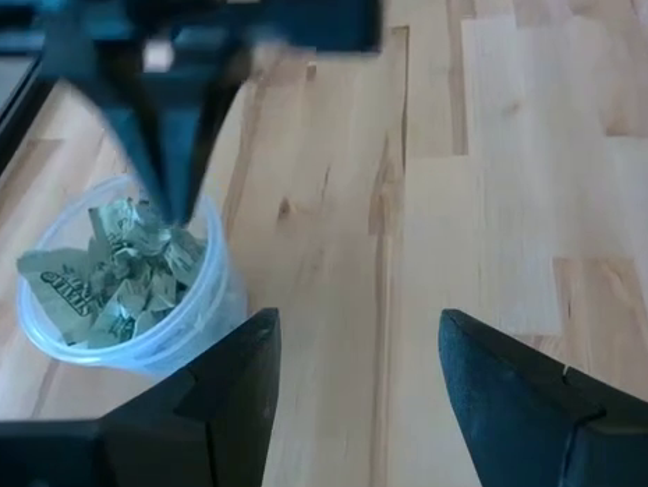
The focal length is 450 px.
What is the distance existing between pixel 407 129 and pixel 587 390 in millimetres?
294

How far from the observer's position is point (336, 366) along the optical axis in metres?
0.257

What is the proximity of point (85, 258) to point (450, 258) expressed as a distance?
206 mm

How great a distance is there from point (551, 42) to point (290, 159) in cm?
22.5

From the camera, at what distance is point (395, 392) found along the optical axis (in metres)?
0.244

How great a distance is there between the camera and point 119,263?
223 mm

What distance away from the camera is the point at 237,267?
30.4 cm

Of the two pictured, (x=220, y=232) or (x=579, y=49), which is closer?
(x=220, y=232)

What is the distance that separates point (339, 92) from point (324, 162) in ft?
0.243

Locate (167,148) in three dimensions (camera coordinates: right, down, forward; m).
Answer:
(-0.067, -0.040, 0.192)

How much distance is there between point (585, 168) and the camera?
292 millimetres

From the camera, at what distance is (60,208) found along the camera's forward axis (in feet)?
1.201

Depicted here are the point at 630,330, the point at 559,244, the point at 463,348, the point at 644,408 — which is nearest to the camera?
the point at 644,408

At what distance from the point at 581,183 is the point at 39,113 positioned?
0.478 m

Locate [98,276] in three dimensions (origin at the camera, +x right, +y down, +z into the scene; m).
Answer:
(-0.113, 0.017, 0.223)

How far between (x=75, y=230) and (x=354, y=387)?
0.570ft

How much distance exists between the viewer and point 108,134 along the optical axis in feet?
1.319

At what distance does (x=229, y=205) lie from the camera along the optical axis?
33.4 centimetres

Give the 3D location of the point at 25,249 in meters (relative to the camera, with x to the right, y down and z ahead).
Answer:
(-0.235, 0.004, 0.351)

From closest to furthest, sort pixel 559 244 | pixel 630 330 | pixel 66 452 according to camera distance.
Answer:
1. pixel 66 452
2. pixel 630 330
3. pixel 559 244

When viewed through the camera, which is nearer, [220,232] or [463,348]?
[463,348]

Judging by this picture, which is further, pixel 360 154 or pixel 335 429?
pixel 360 154

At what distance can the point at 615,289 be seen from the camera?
0.249m
